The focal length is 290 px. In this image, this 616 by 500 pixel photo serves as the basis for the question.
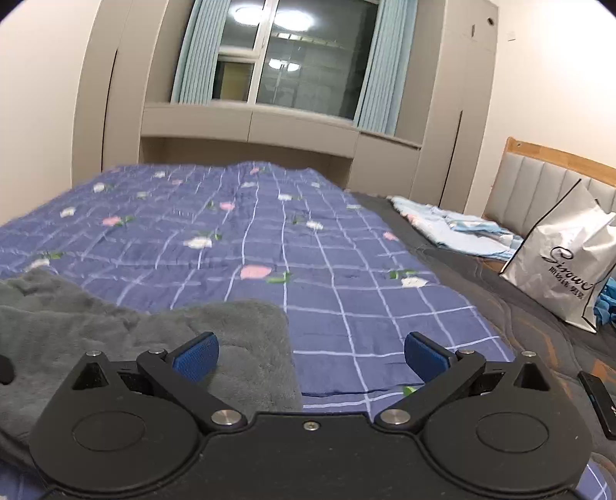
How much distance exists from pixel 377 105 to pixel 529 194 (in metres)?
1.362

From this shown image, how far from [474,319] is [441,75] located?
1.946 metres

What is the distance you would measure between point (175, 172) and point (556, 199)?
1723 mm

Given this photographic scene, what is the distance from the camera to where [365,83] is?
189.7cm

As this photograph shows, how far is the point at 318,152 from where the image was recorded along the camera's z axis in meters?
1.676

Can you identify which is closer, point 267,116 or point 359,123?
point 267,116

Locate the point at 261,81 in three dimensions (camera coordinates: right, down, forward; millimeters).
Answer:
(-425, -1514, 2005)

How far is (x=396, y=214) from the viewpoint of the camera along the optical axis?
3.533 ft

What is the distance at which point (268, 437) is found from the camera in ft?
0.164

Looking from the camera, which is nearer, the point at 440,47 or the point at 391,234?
the point at 391,234

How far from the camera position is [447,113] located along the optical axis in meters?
1.673

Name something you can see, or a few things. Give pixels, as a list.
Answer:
- silver shopping bag [566, 261]

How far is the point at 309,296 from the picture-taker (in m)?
0.352

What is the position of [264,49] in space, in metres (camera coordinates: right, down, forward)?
(-0.390, -1.739, 1.821)

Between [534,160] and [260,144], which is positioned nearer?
[534,160]

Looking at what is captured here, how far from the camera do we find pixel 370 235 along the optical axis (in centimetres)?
61.2

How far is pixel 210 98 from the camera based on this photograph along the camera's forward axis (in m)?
1.747

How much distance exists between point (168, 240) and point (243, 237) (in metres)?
0.134
